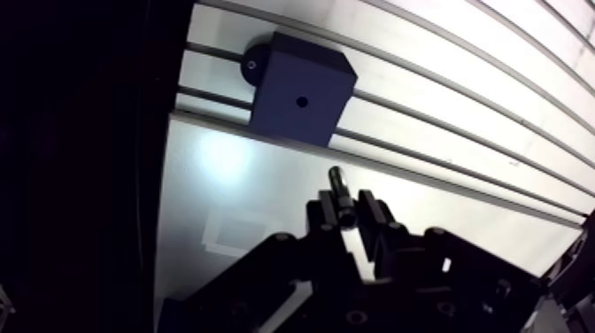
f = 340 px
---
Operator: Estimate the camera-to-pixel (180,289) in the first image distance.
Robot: 54.1 cm.
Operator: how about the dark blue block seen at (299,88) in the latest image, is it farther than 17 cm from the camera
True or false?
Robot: True.
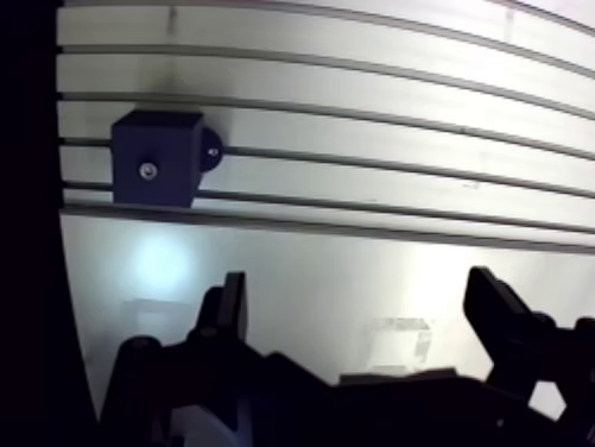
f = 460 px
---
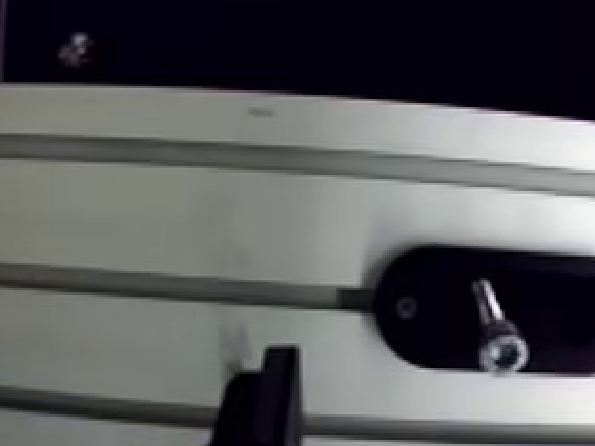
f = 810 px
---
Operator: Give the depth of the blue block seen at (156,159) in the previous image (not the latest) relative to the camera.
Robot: 38.6 cm.
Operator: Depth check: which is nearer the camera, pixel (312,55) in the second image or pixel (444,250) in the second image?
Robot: Pixel (312,55) in the second image.
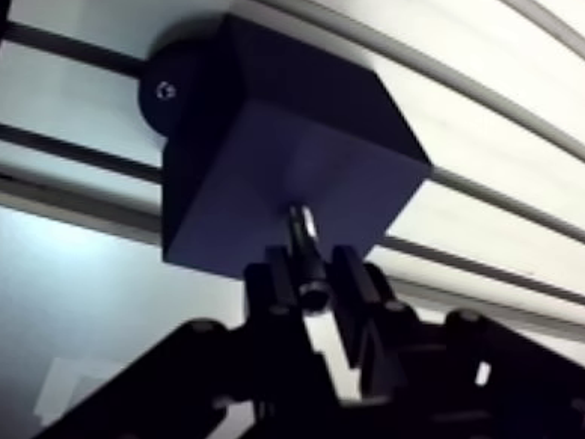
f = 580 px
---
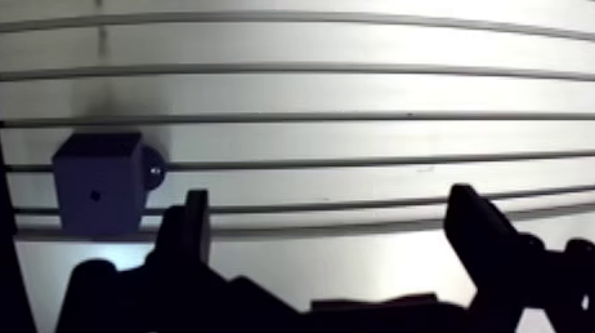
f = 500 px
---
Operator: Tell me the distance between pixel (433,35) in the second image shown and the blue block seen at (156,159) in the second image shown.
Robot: 29.8 cm.
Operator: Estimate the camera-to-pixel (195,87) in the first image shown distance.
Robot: 34.7 cm.
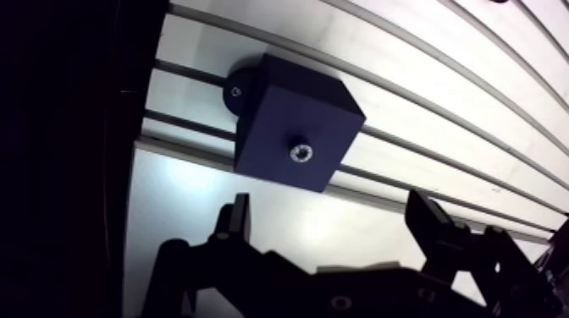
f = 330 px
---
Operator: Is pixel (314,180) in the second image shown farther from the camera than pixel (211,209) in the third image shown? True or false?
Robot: True.
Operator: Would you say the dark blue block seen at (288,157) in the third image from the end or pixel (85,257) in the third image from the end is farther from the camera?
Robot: Pixel (85,257) in the third image from the end.
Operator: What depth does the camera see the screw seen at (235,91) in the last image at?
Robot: 26.7 cm.
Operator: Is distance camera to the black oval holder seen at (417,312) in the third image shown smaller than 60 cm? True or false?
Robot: True.
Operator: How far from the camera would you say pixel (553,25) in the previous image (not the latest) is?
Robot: 50.4 cm.
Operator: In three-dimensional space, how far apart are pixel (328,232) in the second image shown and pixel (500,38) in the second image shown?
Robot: 28.5 cm.
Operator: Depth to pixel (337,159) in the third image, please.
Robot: 29.9 cm.
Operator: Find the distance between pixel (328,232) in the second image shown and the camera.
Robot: 49.6 cm.
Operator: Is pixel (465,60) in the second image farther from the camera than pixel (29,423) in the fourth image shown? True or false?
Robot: True.
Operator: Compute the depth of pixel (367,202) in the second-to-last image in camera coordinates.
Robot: 54.6 cm.
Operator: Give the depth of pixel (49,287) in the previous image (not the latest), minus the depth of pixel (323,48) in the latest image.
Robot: 24.6 cm.
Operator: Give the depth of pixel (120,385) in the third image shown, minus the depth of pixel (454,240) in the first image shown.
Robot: 18.2 cm.
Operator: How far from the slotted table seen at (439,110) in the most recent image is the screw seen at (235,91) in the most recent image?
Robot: 21.3 cm.
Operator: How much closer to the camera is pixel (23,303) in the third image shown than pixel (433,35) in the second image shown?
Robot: 11.8 cm.
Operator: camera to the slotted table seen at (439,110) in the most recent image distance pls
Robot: 30.9 cm.
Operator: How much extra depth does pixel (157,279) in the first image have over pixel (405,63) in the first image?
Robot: 18.3 cm.
